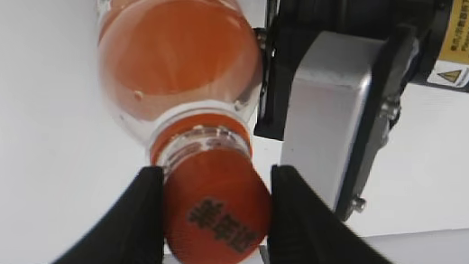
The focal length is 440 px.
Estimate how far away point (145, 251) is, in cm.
9.1
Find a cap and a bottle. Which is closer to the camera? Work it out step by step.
Cap: pixel (214, 220), depth ≈ 10.8 cm
Bottle: pixel (171, 47), depth ≈ 14.1 cm
Compare the depths: 10.8 < 14.1
Answer: cap
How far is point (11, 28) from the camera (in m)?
0.327
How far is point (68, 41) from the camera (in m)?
0.343
